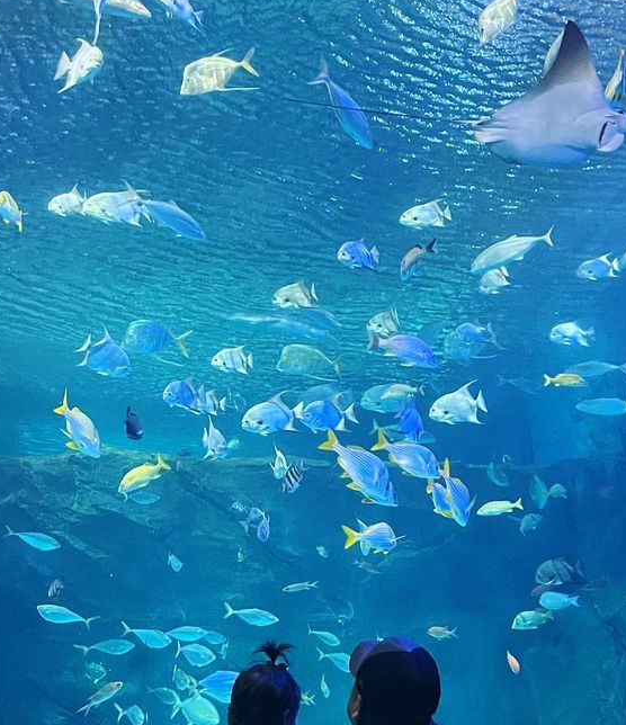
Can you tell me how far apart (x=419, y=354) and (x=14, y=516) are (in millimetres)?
8823

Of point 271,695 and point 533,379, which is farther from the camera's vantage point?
point 533,379

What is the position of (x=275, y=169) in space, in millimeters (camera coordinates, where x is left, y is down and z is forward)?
(409, -2150, 9773)

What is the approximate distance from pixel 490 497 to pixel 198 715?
8607 millimetres

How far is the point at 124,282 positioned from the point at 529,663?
367 inches

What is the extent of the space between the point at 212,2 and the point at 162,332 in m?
2.74

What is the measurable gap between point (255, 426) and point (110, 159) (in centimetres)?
431

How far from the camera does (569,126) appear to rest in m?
2.91

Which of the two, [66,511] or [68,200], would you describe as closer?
[68,200]

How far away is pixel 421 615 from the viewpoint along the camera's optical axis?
15.5 metres

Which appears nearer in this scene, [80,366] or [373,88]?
[373,88]

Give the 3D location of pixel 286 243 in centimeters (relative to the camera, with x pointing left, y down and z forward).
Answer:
(34, -155, 1145)

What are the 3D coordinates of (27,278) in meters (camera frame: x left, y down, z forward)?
(4.08, -1.17, 12.49)

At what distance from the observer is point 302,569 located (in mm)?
15115

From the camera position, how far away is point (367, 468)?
592 cm

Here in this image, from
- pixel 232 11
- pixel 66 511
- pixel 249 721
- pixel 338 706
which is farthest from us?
pixel 338 706

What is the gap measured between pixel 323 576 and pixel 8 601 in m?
5.46

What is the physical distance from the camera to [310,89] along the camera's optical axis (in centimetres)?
842

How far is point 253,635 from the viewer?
1585 cm

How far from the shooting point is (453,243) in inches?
459

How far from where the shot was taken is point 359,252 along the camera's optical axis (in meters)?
6.04

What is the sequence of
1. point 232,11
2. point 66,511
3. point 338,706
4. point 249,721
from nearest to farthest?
1. point 249,721
2. point 232,11
3. point 66,511
4. point 338,706

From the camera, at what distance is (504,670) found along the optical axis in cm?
1490
